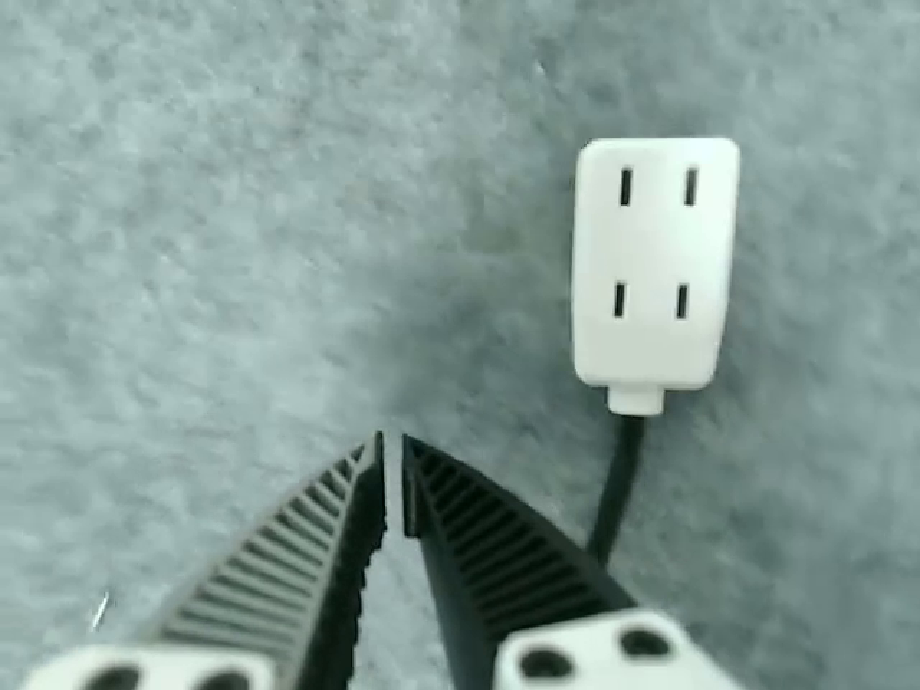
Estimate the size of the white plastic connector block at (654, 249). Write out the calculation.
Real span: about 5.5 cm
Edges: (647, 414), (659, 139)
Span in the image = sqrt((659 - 647)^2 + (414 - 139)^2) = 275 px
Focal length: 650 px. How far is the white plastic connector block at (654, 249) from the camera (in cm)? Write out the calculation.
Distance = focal length * real span / span in the image = 650 * 5.5 / 275 = 13.0 cm
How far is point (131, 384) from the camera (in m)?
0.16
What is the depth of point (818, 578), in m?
0.14
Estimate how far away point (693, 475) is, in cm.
14.6
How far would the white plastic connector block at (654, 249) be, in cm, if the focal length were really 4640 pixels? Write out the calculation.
Distance = focal length * real span / span in the image = 4640 * 5.5 / 275 = 92.8 cm
